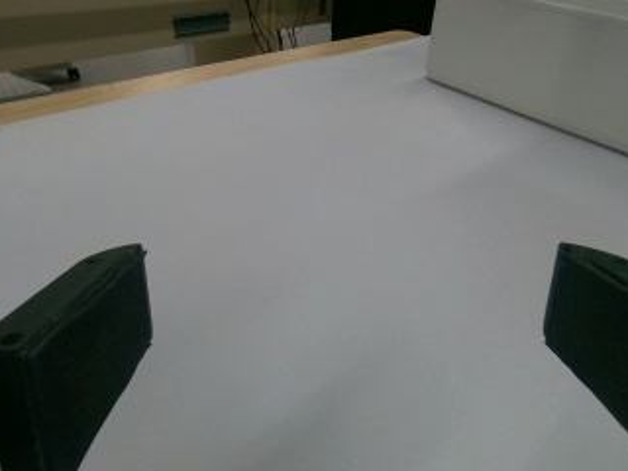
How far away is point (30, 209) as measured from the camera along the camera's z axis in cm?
24.5

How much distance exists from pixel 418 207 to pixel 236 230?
0.387 ft

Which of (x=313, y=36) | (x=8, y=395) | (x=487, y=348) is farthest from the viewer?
(x=313, y=36)

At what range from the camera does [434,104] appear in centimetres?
40.9

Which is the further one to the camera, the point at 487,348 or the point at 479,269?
the point at 479,269

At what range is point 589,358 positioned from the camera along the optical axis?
0.270 feet

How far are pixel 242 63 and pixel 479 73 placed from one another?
277 mm

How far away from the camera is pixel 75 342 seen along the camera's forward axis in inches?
2.59

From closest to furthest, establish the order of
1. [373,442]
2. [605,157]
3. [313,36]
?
1. [373,442]
2. [605,157]
3. [313,36]

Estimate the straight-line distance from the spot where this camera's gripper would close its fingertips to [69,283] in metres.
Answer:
0.06

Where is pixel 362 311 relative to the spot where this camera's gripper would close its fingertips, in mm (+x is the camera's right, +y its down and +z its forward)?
(16, 29, 92)

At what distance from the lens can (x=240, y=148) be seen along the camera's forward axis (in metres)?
0.32

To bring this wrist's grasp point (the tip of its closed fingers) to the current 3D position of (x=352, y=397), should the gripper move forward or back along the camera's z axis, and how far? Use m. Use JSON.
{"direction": "forward", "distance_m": 0.057}

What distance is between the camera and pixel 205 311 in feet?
0.65

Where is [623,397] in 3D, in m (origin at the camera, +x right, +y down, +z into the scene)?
(0.054, 0.029, 0.076)

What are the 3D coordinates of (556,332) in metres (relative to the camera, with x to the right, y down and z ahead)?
(0.051, 0.020, 0.091)

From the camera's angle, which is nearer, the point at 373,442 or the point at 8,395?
the point at 8,395

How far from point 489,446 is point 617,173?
27.0cm

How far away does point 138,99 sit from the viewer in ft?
1.22

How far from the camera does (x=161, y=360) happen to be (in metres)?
0.18

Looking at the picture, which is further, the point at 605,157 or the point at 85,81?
the point at 85,81

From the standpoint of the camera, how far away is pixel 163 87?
44.4cm

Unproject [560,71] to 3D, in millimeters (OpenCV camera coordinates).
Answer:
(206, -138, 360)

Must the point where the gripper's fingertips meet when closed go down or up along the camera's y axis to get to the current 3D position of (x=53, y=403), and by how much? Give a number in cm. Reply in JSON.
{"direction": "down", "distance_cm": 1.7}

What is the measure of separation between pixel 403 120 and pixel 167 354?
0.29 m

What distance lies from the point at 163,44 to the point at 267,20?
412 mm
